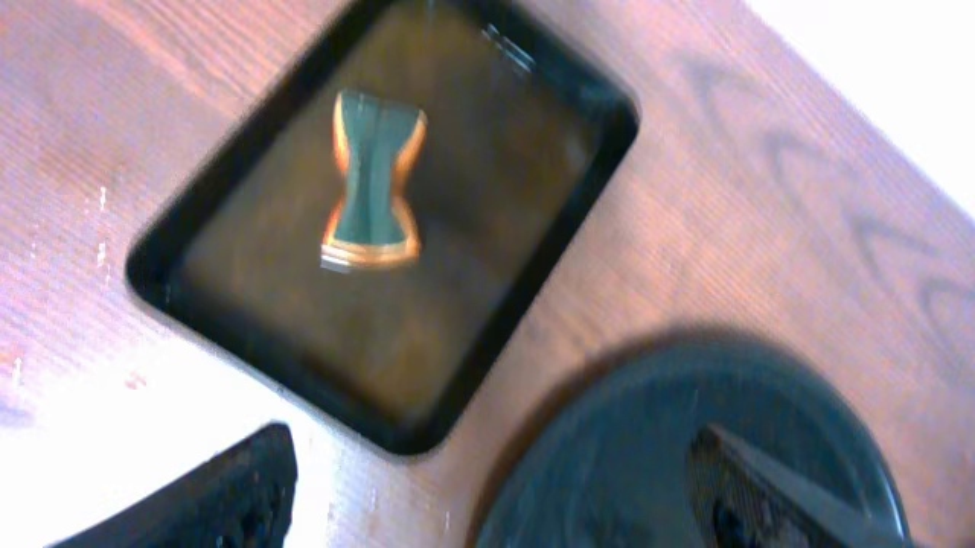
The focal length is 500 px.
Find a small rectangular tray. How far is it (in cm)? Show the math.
Location: (377, 341)
Edge pixels: (257, 108), (539, 286)
Size in the image = sqrt((539 - 257)**2 + (286 - 108)**2) = 333 px
Physical size ~ 19.6 cm
Depth = focal length * physical size / size in the image = 500 * 19.6 / 333 = 29.4 cm
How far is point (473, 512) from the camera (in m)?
0.312
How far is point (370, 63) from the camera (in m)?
0.313
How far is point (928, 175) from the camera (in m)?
0.453
